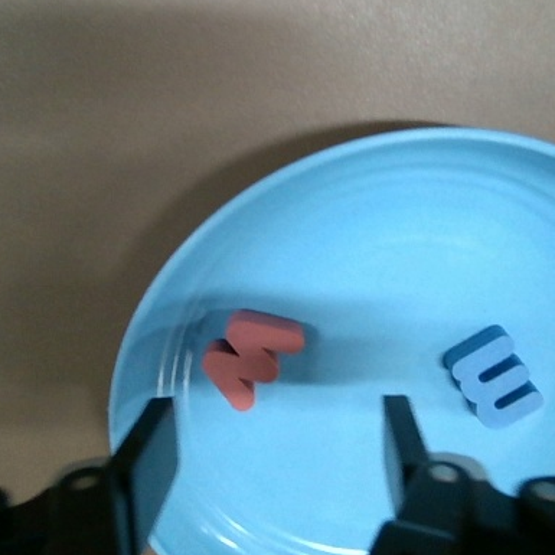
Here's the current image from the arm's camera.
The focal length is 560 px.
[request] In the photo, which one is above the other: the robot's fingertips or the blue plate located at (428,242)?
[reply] the blue plate located at (428,242)
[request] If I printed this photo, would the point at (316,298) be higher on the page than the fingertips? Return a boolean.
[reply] true
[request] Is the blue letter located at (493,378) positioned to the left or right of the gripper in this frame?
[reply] right
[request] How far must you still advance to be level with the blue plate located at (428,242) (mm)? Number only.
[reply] 22
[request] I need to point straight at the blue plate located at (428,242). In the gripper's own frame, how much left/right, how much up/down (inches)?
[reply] 1.9 right and 1.9 up
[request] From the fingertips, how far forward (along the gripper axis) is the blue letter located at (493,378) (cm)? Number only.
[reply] 2.9
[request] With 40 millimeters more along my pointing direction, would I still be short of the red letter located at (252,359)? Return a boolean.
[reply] false
